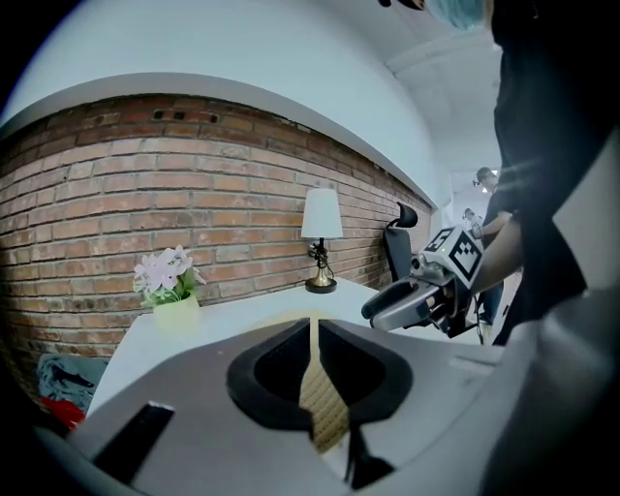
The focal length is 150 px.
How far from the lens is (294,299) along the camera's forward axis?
493 mm

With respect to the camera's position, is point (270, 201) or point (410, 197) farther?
point (410, 197)

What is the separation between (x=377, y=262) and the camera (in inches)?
40.58

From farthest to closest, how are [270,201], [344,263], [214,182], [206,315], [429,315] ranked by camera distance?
[344,263] > [270,201] > [214,182] > [206,315] > [429,315]

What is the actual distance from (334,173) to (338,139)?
0.17 meters

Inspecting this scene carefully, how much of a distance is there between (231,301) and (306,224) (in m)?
0.38

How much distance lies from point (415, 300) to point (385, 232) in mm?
796

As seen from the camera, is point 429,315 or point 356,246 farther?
point 356,246

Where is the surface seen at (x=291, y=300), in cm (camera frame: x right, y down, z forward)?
(-7.2, 18.3, 48.5)

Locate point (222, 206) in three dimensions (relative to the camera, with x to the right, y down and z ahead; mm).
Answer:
(-288, -131, 418)

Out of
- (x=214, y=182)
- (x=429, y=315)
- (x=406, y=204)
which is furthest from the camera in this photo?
(x=406, y=204)

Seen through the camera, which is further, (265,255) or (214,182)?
(265,255)

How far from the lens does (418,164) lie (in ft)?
3.77

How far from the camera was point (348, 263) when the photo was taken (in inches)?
32.22

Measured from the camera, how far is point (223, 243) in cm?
43.1

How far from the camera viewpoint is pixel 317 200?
50.3cm

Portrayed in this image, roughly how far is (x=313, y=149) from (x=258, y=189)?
0.34 metres

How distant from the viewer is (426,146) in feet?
4.64

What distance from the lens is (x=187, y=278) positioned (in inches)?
11.58

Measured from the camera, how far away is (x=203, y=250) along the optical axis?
396 millimetres

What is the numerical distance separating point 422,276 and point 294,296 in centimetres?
41.6

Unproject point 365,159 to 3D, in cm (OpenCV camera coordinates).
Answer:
(34.8, -57.6, 83.8)

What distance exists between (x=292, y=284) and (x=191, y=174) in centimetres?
54.0
